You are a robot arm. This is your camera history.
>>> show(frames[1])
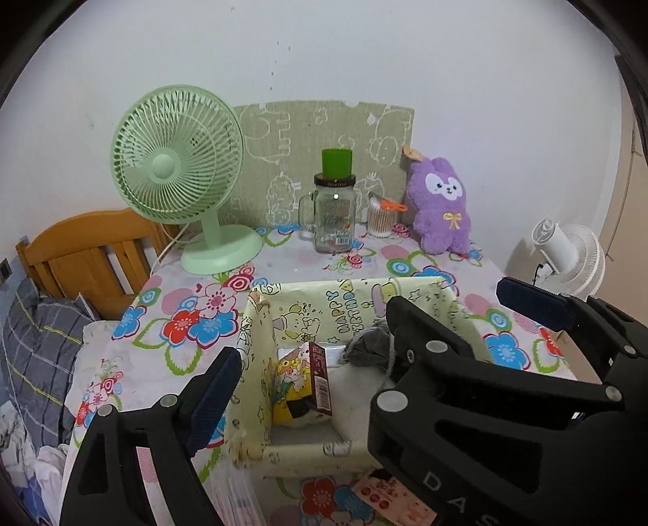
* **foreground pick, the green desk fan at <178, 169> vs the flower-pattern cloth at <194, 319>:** the green desk fan
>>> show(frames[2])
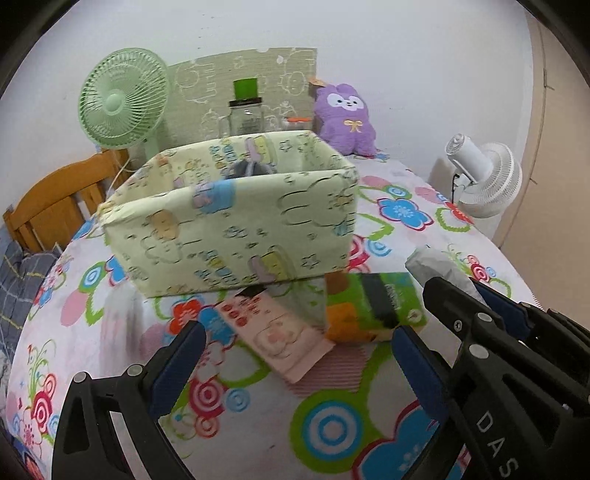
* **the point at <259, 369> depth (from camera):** 14.2 centimeters
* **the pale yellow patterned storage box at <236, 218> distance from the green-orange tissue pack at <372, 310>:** 10.9 centimeters
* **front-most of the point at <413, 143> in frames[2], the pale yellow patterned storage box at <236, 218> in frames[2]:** the pale yellow patterned storage box at <236, 218> in frames[2]
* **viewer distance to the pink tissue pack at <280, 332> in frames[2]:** 15.1 centimeters
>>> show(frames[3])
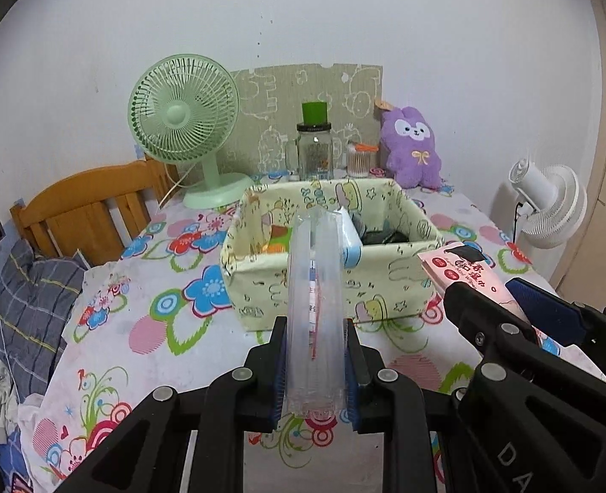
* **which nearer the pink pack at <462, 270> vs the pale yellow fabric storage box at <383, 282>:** the pink pack
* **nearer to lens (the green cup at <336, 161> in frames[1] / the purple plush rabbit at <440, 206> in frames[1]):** the green cup
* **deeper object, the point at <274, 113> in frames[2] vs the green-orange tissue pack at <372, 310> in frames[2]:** the point at <274, 113> in frames[2]
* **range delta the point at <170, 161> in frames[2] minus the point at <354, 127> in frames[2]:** -21.0 centimeters
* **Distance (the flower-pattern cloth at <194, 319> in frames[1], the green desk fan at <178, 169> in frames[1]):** 21.3 centimeters
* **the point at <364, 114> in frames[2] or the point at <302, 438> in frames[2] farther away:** the point at <364, 114> in frames[2]
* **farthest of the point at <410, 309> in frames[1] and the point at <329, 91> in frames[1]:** the point at <329, 91> in frames[1]
